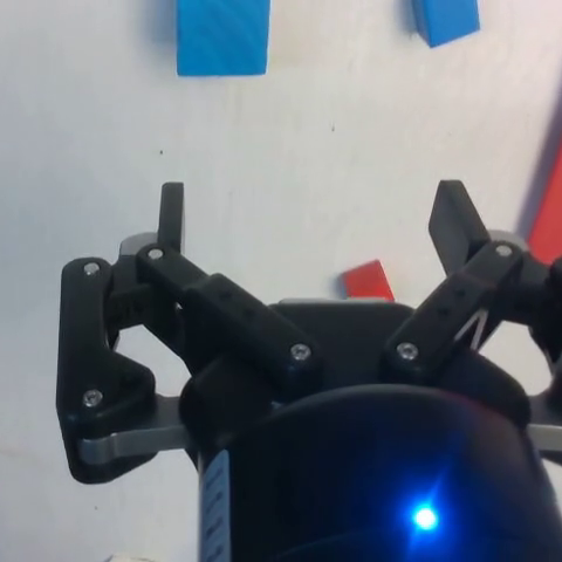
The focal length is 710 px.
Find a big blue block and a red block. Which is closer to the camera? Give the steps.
Big blue block: pixel (224, 35), depth: about 38.2 cm
Red block: pixel (369, 282), depth: about 53.0 cm
Depths: 38.2 < 53.0
Closer: big blue block
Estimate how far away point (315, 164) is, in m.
0.487
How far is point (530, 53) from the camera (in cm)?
44.2
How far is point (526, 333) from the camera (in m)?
0.579
